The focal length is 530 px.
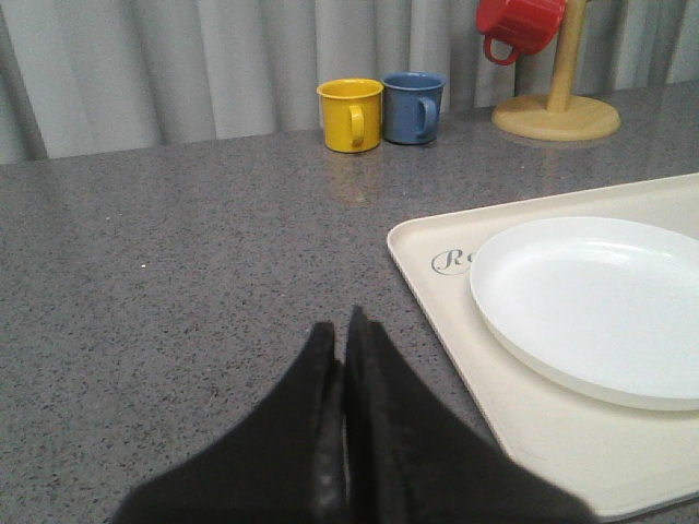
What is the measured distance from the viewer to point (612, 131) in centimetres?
63.1

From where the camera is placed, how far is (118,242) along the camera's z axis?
18.23 inches

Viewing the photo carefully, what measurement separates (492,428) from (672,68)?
0.730 metres

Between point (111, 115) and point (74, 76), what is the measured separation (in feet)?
0.178

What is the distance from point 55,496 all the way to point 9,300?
0.635ft

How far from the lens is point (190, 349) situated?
0.342m

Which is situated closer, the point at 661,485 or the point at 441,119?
the point at 661,485

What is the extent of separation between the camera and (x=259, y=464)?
6.5cm

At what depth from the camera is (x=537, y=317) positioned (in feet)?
1.149

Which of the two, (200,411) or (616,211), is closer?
(200,411)

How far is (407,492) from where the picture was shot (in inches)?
2.37

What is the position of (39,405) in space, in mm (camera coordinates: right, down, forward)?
(-177, 96, 308)

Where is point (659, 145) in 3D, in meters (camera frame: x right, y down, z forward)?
(0.339, -0.101, 0.593)

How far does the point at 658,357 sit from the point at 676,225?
174mm

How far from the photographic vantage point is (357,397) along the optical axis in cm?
10.0

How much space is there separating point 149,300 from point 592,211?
1.218 ft

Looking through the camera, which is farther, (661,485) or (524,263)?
(524,263)

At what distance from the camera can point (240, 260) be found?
43.0cm

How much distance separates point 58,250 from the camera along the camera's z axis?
457 mm

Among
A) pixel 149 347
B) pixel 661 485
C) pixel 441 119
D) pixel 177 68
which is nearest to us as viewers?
pixel 661 485

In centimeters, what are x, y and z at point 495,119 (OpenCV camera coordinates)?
(18.2, -14.8, 67.5)

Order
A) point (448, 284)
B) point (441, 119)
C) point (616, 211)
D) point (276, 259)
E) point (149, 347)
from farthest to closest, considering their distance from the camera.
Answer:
1. point (441, 119)
2. point (616, 211)
3. point (276, 259)
4. point (448, 284)
5. point (149, 347)

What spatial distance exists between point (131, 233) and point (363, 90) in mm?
307
